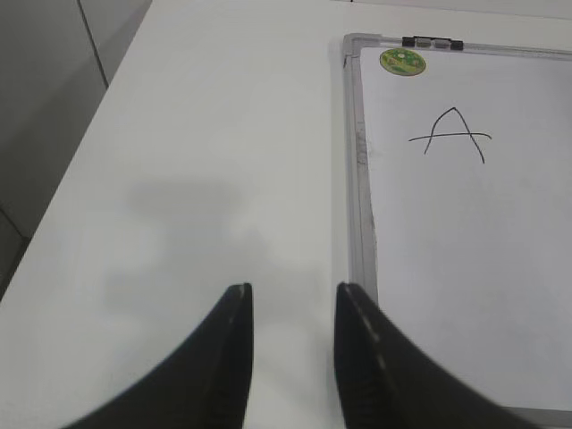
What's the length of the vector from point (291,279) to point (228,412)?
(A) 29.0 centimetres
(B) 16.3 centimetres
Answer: A
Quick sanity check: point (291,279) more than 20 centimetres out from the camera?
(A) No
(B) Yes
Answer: B
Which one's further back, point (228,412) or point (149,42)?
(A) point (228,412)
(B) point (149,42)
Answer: B
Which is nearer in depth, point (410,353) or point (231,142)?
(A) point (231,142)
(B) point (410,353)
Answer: B
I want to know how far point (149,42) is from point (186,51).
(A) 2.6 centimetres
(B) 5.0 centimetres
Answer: B
